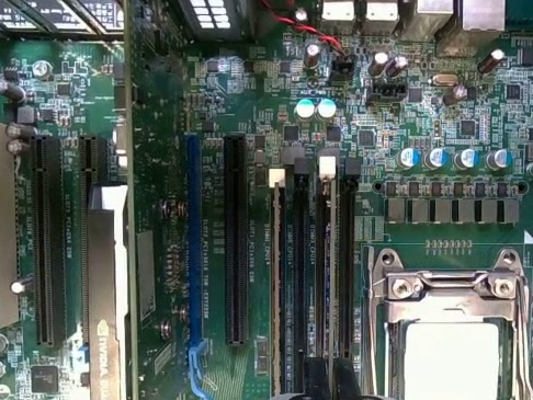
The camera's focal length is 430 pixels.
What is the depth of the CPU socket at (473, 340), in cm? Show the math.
True span ≈ 6.5 cm
Opposite edges: (385, 340), (529, 340)
Span in pixels = 529 − 385 = 144 px
Distance = focal length × true span ÷ span in pixels = 430 × 6.5 ÷ 144 = 19.4 cm
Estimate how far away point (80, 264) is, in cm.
18.9
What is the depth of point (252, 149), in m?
0.191
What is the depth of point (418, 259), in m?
0.195
